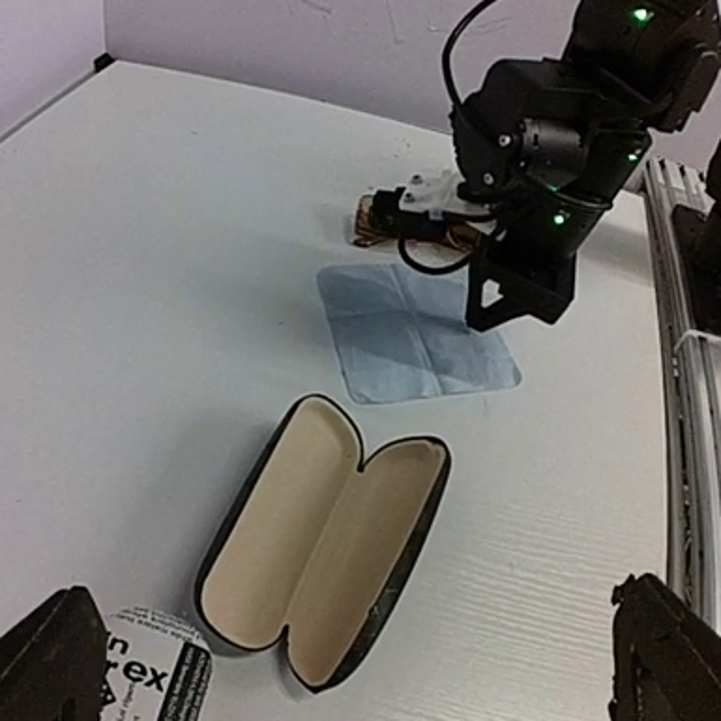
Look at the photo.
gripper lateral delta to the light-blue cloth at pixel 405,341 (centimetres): 4.9 right
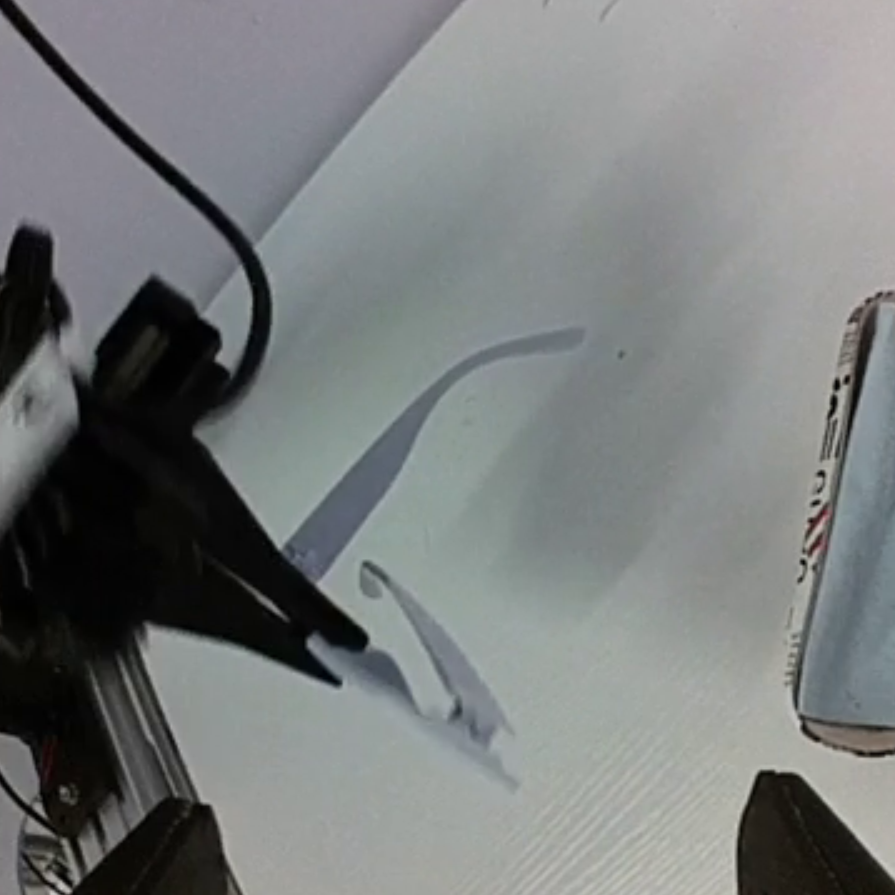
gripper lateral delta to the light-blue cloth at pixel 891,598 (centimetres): 14.6 right
